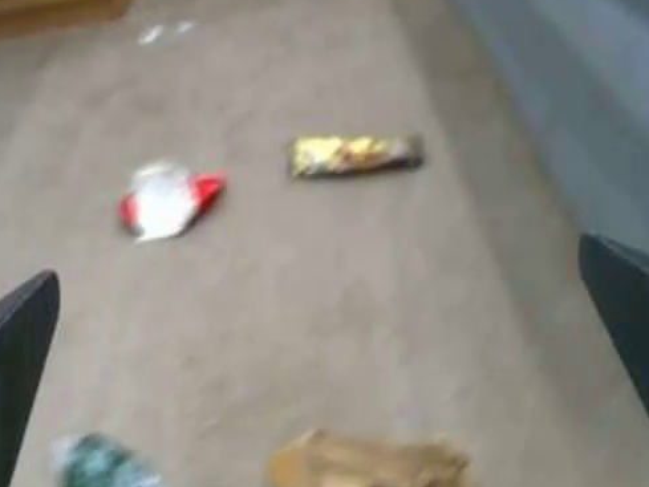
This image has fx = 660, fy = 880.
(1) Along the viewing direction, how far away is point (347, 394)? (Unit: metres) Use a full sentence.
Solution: The distance between the lens and point (347, 394) is 0.71 meters.
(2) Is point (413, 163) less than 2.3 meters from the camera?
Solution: Yes
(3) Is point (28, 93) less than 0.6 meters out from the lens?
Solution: No
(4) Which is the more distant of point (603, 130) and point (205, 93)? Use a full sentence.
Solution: Ranking point (603, 130) and point (205, 93) by depth, the farther comes out as point (205, 93).
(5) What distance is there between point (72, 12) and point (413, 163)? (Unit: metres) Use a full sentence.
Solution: The Euclidean distance from point (72, 12) to point (413, 163) measures 1.06 meters.
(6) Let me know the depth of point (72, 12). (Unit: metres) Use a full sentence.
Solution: The z-distance from the camera to point (72, 12) is 1.63 meters.
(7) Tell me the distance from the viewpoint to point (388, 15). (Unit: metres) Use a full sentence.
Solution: From where the picture was taken, point (388, 15) is about 1.45 meters away.
